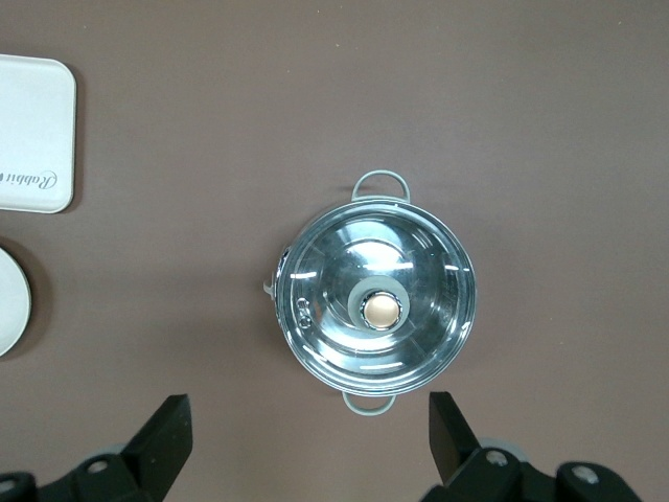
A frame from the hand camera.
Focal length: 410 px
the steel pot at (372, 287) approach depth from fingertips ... 28.4 cm
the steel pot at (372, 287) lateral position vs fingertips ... 5.3 cm right
